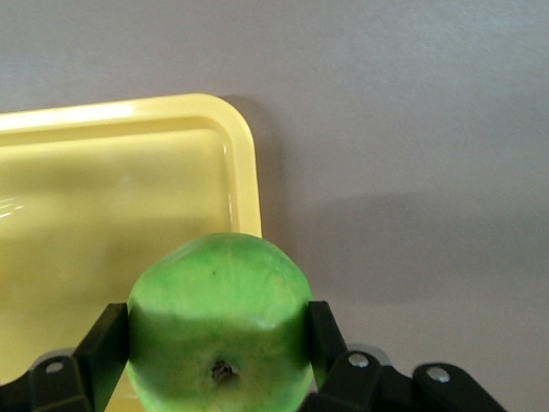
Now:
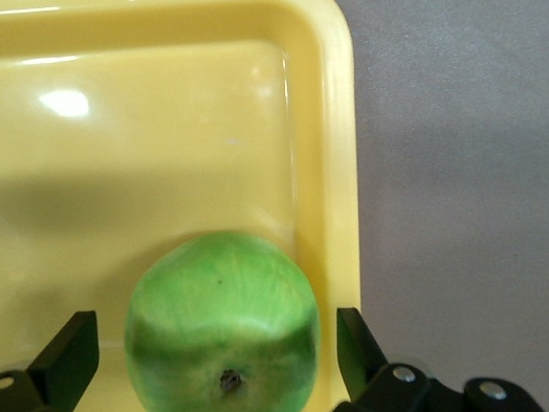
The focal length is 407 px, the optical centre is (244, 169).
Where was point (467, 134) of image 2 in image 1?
[353, 190]
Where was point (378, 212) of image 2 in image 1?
[293, 243]
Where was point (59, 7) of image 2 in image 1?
[76, 125]
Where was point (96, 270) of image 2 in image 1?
[111, 279]
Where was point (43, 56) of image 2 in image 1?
[71, 144]
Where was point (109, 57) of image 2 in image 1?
[111, 144]
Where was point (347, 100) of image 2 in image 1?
[252, 179]
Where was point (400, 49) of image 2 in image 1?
[303, 133]
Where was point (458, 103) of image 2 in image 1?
[345, 169]
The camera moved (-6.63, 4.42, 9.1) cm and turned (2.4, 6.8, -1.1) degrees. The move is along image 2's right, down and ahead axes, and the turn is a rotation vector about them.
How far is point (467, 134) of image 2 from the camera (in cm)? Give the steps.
Match in image 1: (353, 190)
Lens distortion: small
With the camera's turn undone = (353, 190) rotated by (-2.4, -6.8, 1.1) degrees = (302, 208)
Disparity in x = 302 − 467 = -165 px
Pixels from centre = 302 − 244 = 58 px
Depth = (focal length × move right − pixels from centre × move ahead) / disparity = (407 × (-6.63) − 58 × 9.1) / (-165) = (-2698.41 − 527.8) / (-165) = -3226.21 / (-165) = 19.6 cm
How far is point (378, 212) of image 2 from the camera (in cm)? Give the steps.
Match in image 1: (293, 243)
Lens distortion: small
With the camera's turn undone = (293, 243) rotated by (-2.4, -6.8, 1.1) degrees = (243, 261)
Disparity in x = 243 − 378 = -135 px
Pixels from centre = 243 − 244 = -1 px
Depth = (focal length × move right − pixels from centre × move ahead) / disparity = (407 × (-6.63) − (-1) × 9.1) / (-135) = (-2698.41 − (-9.1)) / (-135) = -2689.31 / (-135) = 19.9 cm
